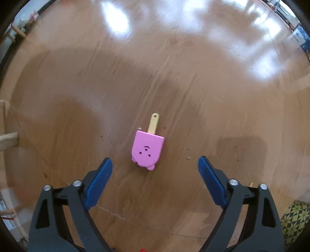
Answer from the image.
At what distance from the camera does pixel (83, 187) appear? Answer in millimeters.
68
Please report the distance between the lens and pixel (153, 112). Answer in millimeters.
153
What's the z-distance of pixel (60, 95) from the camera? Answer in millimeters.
162
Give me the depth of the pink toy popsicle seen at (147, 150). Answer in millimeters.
140
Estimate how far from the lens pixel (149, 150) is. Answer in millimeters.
138
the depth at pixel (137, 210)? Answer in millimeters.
145
